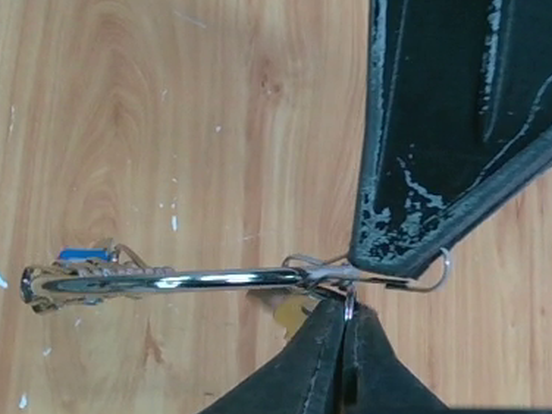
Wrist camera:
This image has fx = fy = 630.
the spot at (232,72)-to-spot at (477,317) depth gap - 11 cm
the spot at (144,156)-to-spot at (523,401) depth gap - 17 cm
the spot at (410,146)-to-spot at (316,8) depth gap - 36 cm
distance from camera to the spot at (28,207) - 35 cm
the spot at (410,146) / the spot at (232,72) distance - 32 cm
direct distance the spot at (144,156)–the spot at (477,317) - 32 cm
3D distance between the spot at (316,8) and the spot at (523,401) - 40 cm
